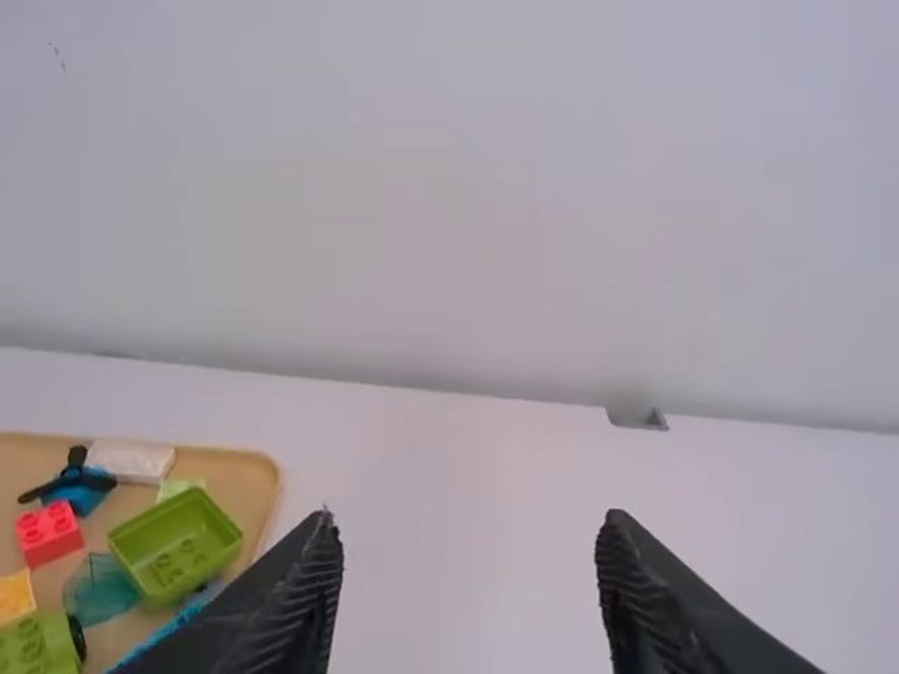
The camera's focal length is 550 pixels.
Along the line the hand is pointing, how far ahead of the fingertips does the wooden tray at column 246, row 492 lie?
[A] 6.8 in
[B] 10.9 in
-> B
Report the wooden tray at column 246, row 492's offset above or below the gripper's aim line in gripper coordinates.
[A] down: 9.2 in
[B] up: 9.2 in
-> A
